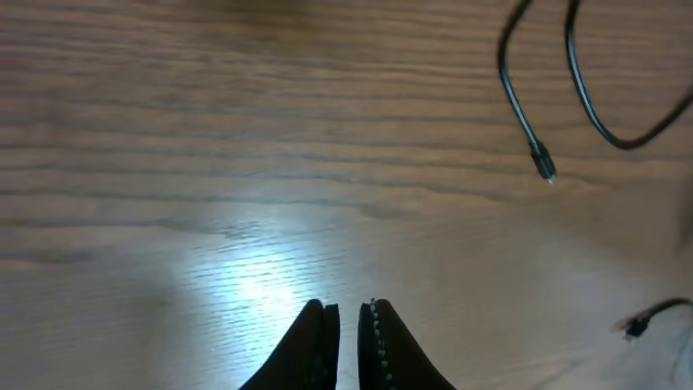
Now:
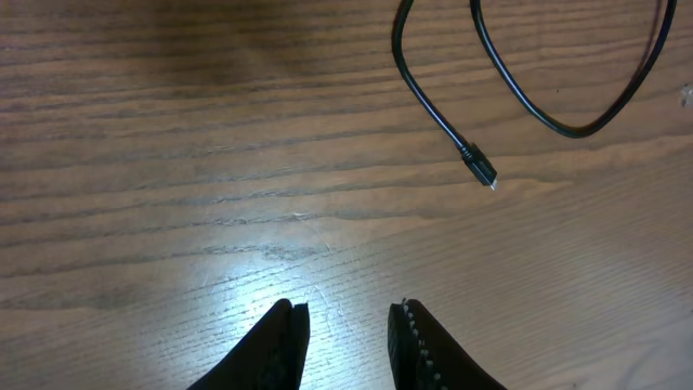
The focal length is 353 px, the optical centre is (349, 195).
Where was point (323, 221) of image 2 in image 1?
[413, 190]
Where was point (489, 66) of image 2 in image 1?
[568, 78]
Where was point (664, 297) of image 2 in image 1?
[662, 299]
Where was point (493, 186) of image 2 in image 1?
[551, 181]
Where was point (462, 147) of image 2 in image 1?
[534, 144]
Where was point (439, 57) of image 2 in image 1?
[531, 65]
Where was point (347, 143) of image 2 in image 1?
[446, 127]
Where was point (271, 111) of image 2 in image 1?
[394, 90]
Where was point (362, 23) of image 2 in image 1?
[478, 26]
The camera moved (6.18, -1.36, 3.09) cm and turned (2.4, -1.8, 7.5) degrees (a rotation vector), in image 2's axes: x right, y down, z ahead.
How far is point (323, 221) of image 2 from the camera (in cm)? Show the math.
Match in image 1: (413, 190)
Lens distortion: small
Without the rotation = (413, 190) rotated by (-2.4, 1.8, -7.5) degrees = (424, 196)
Shift in x = 424 − 323 = 101 px
Pixels from centre = 424 − 349 = 75 px
Depth = (focal length × move right − pixels from centre × move ahead) / shift = (353 × 6.18 − 75 × 3.09) / 101 = (2181.54 − 231.75) / 101 = 1949.79 / 101 = 19.3 cm
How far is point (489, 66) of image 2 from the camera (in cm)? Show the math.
Match in image 1: (568, 78)
Lens distortion: small
Without the rotation = (568, 78) rotated by (-2.4, 1.8, -7.5) degrees = (564, 64)
Shift in x = 564 − 489 = 75 px
Pixels from centre = 564 − 349 = 215 px
Depth = (focal length × move right − pixels from centre × move ahead) / shift = (353 × 6.18 − 215 × 3.09) / 75 = (2181.54 − 664.35) / 75 = 1517.19 / 75 = 20.2 cm
